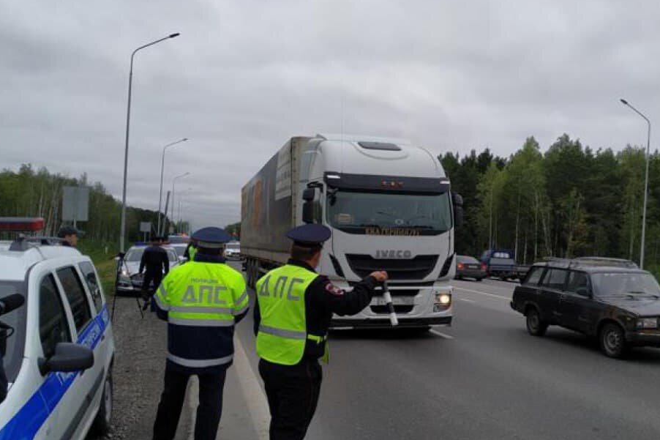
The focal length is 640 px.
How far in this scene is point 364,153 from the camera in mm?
11743

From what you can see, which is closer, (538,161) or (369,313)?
(369,313)

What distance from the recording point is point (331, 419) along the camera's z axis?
6.20 meters

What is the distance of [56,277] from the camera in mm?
4391

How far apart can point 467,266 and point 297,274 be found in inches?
1271

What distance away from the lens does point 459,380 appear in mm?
8019

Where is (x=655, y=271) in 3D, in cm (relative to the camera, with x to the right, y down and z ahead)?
(1979, 315, 3782)

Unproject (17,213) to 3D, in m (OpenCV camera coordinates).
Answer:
(-37.48, -0.74, 79.80)

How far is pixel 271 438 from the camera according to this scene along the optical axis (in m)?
3.88

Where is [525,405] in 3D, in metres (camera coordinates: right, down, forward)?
(2.11, 2.00, 6.77)

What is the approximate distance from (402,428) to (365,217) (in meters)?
5.63

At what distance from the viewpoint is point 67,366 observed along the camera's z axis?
10.9 ft

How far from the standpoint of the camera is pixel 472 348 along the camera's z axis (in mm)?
10631

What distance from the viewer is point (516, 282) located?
3817cm

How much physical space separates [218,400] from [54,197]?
82.0m

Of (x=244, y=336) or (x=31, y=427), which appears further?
(x=244, y=336)

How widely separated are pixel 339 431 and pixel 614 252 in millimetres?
60990

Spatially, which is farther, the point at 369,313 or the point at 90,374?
the point at 369,313

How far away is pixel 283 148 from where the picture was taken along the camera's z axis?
50.7 ft

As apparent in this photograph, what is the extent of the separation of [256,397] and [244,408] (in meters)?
0.49

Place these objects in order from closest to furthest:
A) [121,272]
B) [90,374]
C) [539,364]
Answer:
1. [90,374]
2. [539,364]
3. [121,272]

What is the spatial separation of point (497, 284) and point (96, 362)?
2951 centimetres

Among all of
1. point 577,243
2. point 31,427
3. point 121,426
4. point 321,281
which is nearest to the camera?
point 31,427
